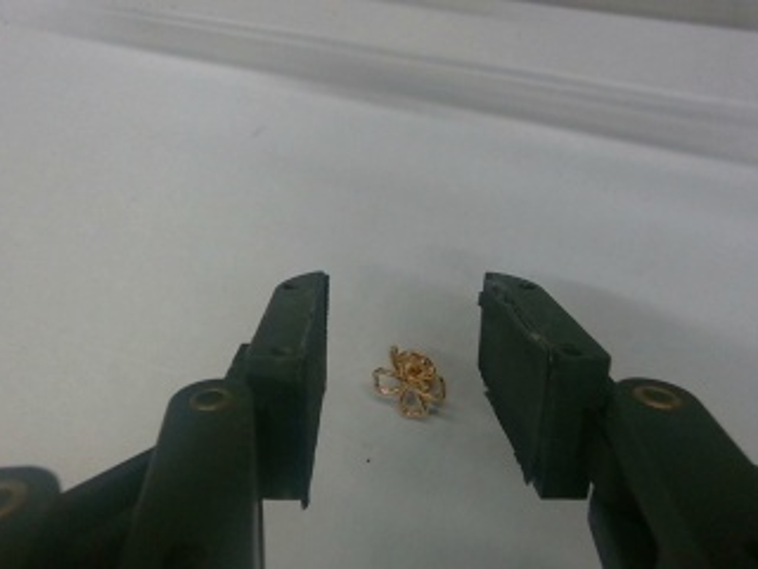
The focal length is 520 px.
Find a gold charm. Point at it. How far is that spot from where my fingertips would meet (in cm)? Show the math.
Where the fingertips would meet: pixel (400, 314), depth ≈ 11.2 cm
Gold charm: pixel (420, 387), depth ≈ 13.4 cm
Forward = object depth − fingertip depth = 13.4 − 11.2 = 2.2 cm
Right of the fingertips ≈ 0.7 cm
Down from the fingertips ≈ 2.1 cm
Straight-line distance = √(forward² + right² + down²) = √(2.2² + 0.7² + 2.1²) = 3.1 cm
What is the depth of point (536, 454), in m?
0.073
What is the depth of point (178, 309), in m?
0.154
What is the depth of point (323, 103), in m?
0.161
